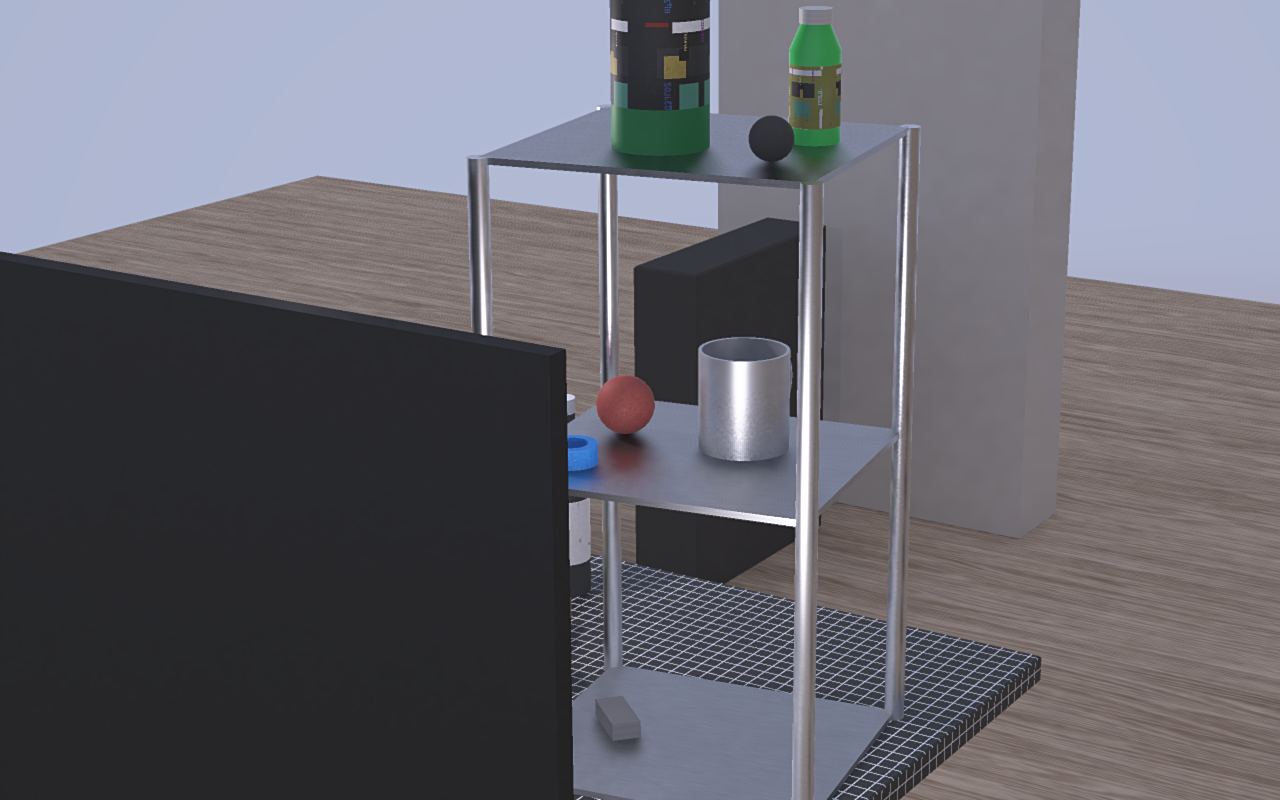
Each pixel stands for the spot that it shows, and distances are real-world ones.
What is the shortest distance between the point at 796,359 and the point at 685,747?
2.493m

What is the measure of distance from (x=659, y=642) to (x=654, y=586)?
0.165 m

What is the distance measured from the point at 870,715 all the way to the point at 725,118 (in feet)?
2.014

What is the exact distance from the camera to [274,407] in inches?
67.76

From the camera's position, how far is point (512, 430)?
1.600 meters

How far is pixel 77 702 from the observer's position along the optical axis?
6.346 ft

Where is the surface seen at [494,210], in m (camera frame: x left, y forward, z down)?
(0.502, 7.939, -0.654)

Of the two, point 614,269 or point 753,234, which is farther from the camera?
point 753,234

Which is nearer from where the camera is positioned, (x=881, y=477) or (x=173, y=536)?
(x=173, y=536)

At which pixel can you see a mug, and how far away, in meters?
(744, 398), 2.124 meters

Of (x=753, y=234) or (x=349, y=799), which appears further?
(x=753, y=234)

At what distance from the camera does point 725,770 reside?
218.9 centimetres

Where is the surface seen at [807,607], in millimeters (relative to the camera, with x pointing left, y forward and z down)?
(-145, 1997, 180)

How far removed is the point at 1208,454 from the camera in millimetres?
5337

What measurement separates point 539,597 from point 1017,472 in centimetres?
325.4

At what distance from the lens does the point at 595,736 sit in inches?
89.09

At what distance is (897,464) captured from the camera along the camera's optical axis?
2.230 m

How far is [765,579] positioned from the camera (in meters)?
4.600

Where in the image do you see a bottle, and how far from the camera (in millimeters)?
[815,79], 2033 millimeters
